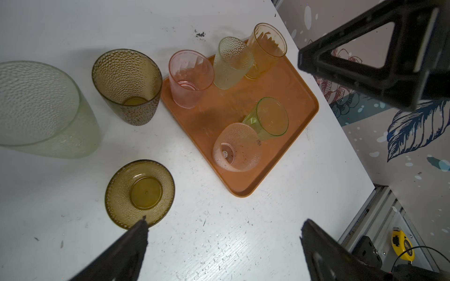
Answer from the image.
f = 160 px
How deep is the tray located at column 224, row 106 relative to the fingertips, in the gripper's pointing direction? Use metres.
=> 0.282 metres
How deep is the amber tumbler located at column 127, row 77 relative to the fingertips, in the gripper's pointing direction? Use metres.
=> 0.197 metres
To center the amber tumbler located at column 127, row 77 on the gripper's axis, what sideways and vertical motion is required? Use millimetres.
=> left: 147 millimetres, up: 55 millimetres
